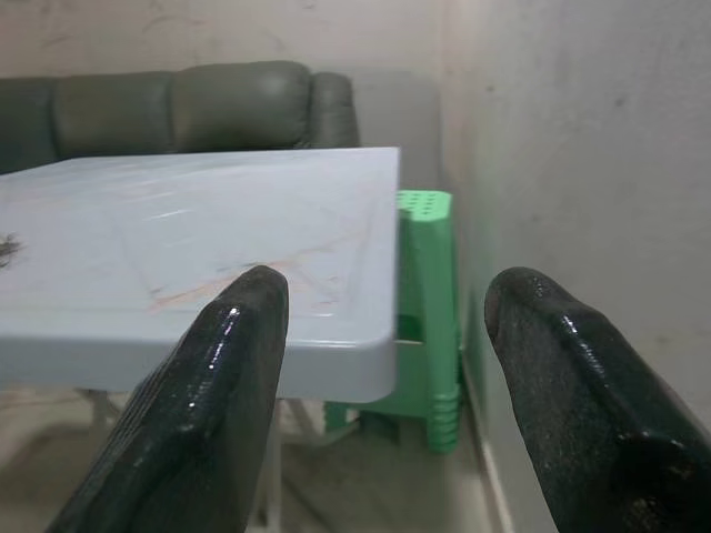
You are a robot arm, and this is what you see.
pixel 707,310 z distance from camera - 32 cm
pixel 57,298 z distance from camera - 31 cm
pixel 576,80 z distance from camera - 53 cm
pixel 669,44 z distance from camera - 36 cm
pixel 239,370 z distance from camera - 7 cm
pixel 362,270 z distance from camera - 33 cm
